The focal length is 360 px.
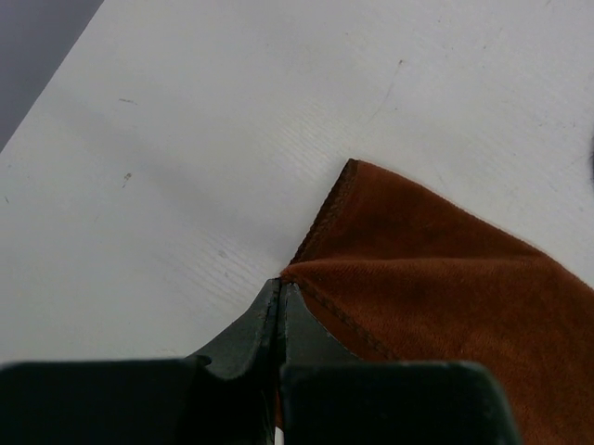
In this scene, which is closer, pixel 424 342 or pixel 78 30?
pixel 424 342

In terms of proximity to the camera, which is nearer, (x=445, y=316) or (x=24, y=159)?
(x=445, y=316)

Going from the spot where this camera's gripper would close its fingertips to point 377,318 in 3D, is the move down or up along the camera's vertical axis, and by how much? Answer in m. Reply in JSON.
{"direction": "down", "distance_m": 0.030}

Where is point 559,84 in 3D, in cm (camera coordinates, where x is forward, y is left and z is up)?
(20.9, -15.0, 8.2)

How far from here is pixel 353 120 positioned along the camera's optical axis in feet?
0.720

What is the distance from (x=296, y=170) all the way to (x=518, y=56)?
0.147 metres

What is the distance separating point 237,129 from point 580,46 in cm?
20.7

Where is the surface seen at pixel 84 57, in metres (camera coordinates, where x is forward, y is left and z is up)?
(0.233, 0.142, 0.109)

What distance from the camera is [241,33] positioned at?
0.224m

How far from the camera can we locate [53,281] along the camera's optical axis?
0.237 m

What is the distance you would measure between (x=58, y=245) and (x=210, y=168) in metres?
0.115

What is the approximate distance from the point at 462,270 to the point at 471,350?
47 millimetres

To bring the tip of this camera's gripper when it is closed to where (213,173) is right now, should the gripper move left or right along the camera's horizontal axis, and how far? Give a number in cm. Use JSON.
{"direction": "left", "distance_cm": 4.8}

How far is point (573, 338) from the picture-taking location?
0.203m

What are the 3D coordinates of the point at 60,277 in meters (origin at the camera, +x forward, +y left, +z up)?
(0.237, 0.160, -0.034)

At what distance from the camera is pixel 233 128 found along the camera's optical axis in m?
0.226

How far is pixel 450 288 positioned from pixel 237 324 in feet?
0.490

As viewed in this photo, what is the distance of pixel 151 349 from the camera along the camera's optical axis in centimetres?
23.2

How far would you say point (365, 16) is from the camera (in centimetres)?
21.8

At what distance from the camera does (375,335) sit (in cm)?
20.9

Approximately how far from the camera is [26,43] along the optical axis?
0.237m

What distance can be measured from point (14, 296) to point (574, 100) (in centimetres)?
37.3

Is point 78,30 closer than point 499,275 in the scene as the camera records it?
No

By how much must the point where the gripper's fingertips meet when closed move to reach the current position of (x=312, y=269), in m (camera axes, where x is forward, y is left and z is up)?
(0.062, -0.014, -0.001)

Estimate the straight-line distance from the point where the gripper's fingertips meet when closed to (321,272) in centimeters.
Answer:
6.4
